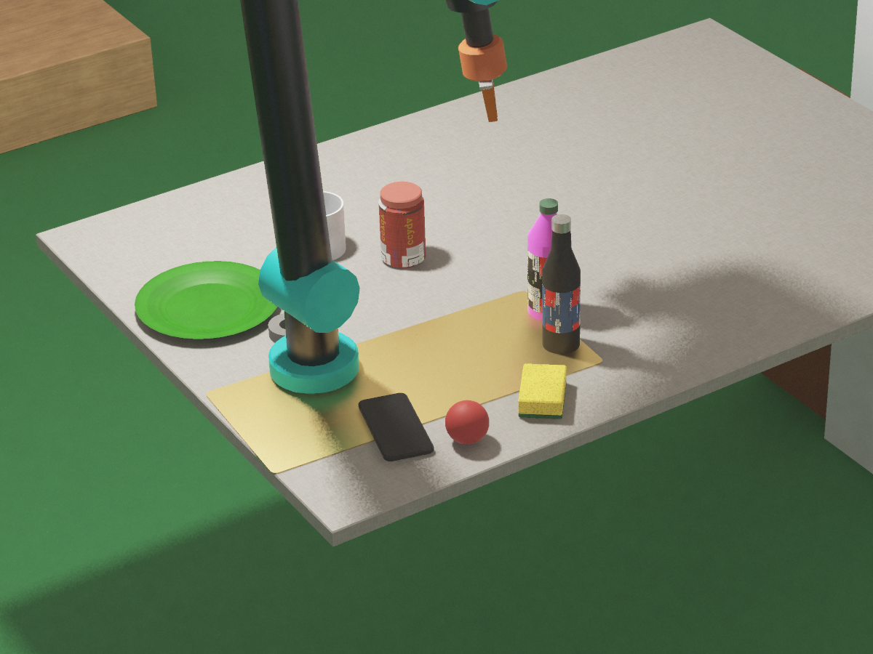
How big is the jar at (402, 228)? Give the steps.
Physical size ≈ 14.4 cm
Edge pixels: (400, 181), (404, 267)
Size in the image = √((404 - 400)² + (267 - 181)²) = 86 px
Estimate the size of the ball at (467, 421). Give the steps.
Physical size ≈ 6.5 cm
Edge pixels: (467, 400), (467, 444)
Size in the image = 444 - 400 = 44 px
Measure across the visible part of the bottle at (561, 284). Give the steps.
Physical size ≈ 5.9 cm
Edge pixels: (542, 284), (580, 284)
Size in the image = 580 - 542 = 38 px
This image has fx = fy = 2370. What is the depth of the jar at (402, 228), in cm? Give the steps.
Depth = focal length × physical size / size in the image = 2370 × 14.4 / 86 = 396.8 cm
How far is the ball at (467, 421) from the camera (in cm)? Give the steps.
Depth = focal length × physical size / size in the image = 2370 × 6.5 / 44 = 350.1 cm
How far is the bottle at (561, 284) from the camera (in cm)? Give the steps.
Depth = focal length × physical size / size in the image = 2370 × 5.9 / 38 = 368.0 cm
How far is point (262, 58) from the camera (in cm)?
338.5
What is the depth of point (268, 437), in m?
3.597
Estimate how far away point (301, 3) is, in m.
6.979
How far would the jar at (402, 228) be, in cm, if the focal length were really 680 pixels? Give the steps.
Depth = focal length × physical size / size in the image = 680 × 14.4 / 86 = 113.9 cm
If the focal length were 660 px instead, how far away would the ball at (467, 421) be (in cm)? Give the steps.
Depth = focal length × physical size / size in the image = 660 × 6.5 / 44 = 97.5 cm
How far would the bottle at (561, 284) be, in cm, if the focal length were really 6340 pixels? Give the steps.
Depth = focal length × physical size / size in the image = 6340 × 5.9 / 38 = 984.4 cm
